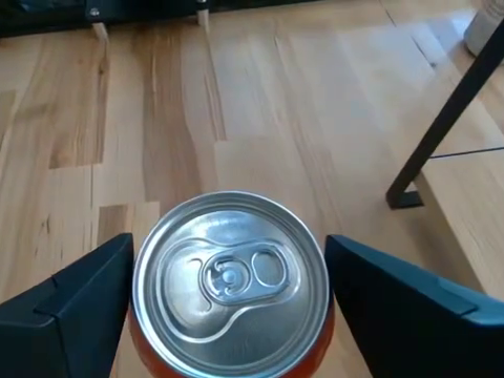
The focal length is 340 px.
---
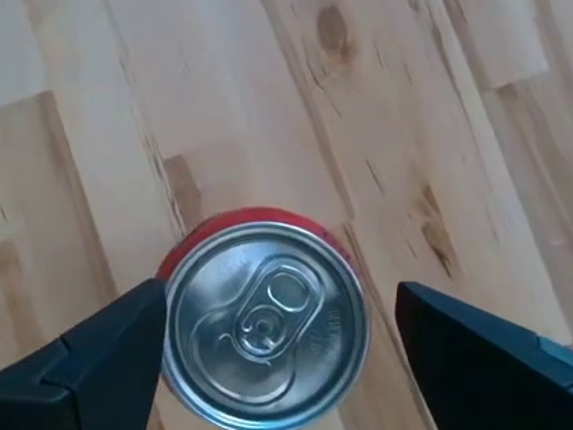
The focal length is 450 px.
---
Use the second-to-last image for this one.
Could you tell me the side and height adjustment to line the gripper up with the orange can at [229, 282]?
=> Left by 4 millimetres / down by 2 millimetres
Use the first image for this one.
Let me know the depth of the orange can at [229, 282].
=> Approximately 96 millimetres
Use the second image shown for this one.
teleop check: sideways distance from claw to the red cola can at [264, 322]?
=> Left by 7 millimetres
